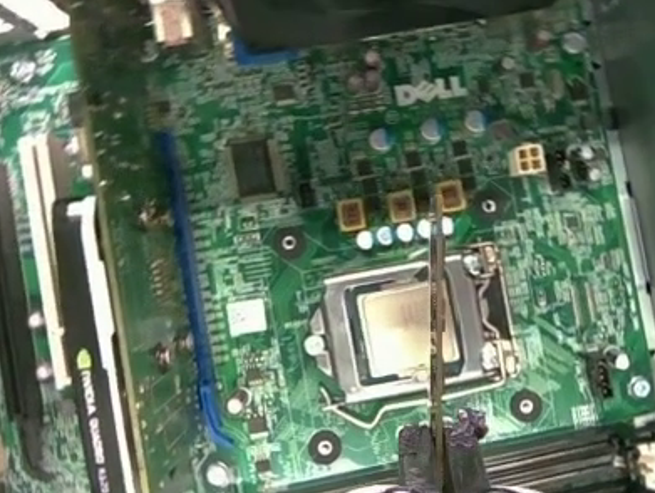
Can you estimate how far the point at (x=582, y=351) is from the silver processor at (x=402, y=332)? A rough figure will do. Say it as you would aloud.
Seven centimetres.
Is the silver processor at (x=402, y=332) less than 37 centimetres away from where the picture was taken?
Yep.
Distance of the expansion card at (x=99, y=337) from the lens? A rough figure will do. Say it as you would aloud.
Eighteen centimetres.
